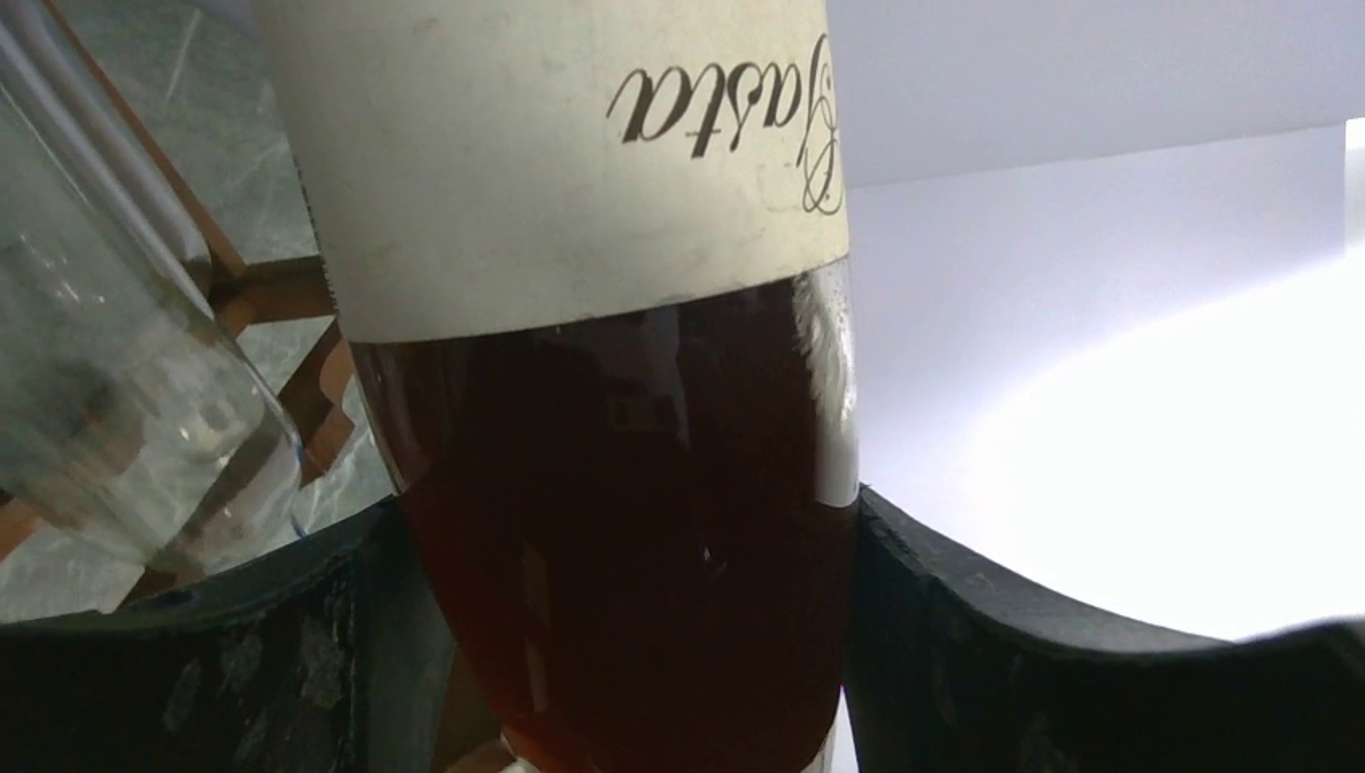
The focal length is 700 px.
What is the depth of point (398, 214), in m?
0.075
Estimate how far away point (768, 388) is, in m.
0.084
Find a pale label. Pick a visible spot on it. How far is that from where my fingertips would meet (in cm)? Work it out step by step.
Where the fingertips would meet: pixel (652, 472), depth ≈ 14.9 cm
Pale label: pixel (565, 153), depth ≈ 7.1 cm
Ahead = object depth - fingertip depth = 7.1 - 14.9 = -7.8 cm
Right of the fingertips ≈ -0.6 cm
Down from the fingertips ≈ -4.2 cm
Distance = sqrt(ahead^2 + right^2 + down^2) = sqrt((-7.8)^2 + (-0.6)^2 + (-4.2)^2) = 8.9 cm
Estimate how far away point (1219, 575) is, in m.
0.740
